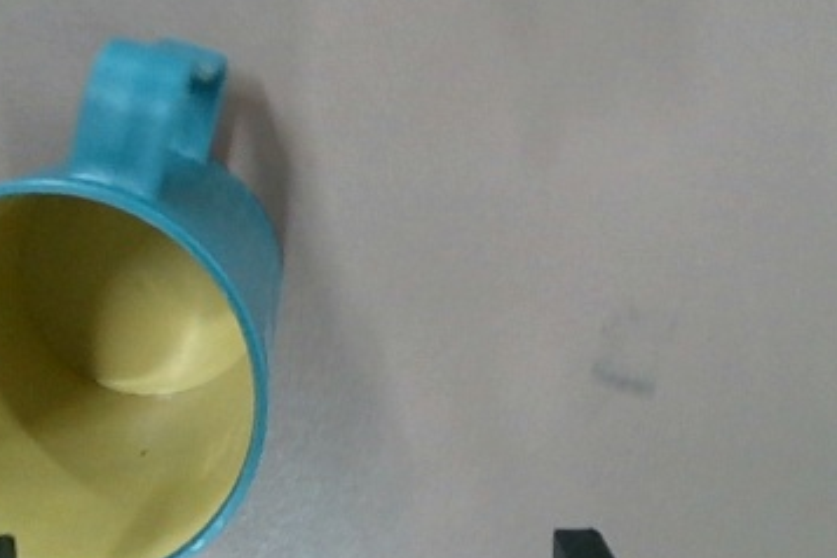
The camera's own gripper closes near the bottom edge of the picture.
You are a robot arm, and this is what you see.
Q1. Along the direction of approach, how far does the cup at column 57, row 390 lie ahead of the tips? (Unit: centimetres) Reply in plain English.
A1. Roughly 8.3 centimeters ahead of the tips.

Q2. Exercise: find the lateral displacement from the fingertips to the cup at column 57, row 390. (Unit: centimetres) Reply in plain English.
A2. Close to 6.6 centimeters to the left.

